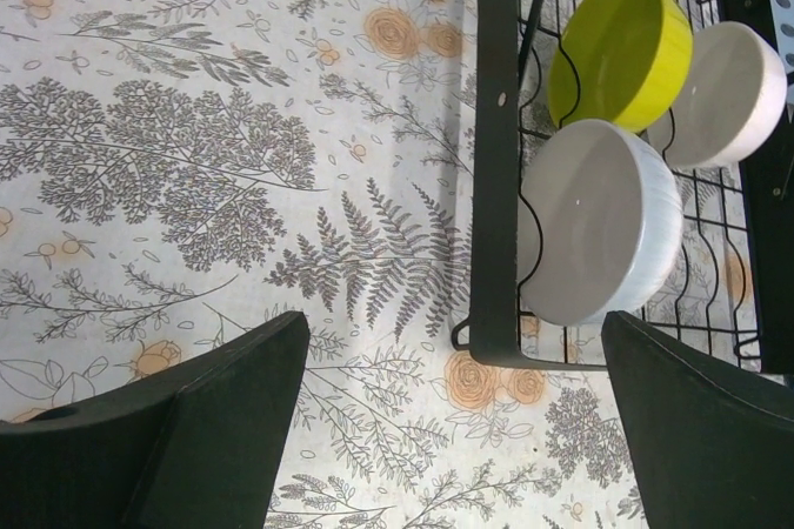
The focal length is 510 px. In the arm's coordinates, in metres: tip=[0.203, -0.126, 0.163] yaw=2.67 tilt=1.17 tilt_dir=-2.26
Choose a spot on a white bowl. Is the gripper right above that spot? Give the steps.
White bowl: at (600, 191)
Going straight down, the gripper lands at: (333, 344)
Error right in the image ≈ 0.127 m
Error up in the image ≈ 0.087 m
Image right, in the arm's axes = (cos(yaw), sin(yaw)) = (cos(2.67), sin(2.67)) = (-0.891, 0.454)
Image up, in the arm's axes = (-sin(yaw), cos(yaw)) = (-0.454, -0.891)
Move = error right · image right + error up · image up = 0.127 · (-0.891, 0.454) + 0.087 · (-0.454, -0.891) = (-0.153, -0.020) m
Goal = tip + move = (0.203, -0.126) + (-0.153, -0.020) = (0.050, -0.146) m
Distance to move = √((-0.153)² + (-0.020)²) = 0.154 m
Lined up (within 0.02 m)? 0.154 ≥ 0.02, so no
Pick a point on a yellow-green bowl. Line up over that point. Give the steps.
Yellow-green bowl: at (627, 34)
Going straight down, the gripper lands at: (333, 344)
Error right in the image ≈ 0.173 m
Error up in the image ≈ 0.216 m
Image right, in the arm's axes = (cos(yaw), sin(yaw)) = (cos(2.67), sin(2.67)) = (-0.891, 0.454)
Image up, in the arm's axes = (-sin(yaw), cos(yaw)) = (-0.454, -0.891)
Move = error right · image right + error up · image up = 0.173 · (-0.891, 0.454) + 0.216 · (-0.454, -0.891) = (-0.252, -0.114) m
Goal = tip + move = (0.203, -0.126) + (-0.252, -0.114) = (-0.049, -0.240) m
Distance to move = √((-0.252)² + (-0.114)²) = 0.277 m
Lined up already (within 0.02 m)? 0.277 ≥ 0.02, so no
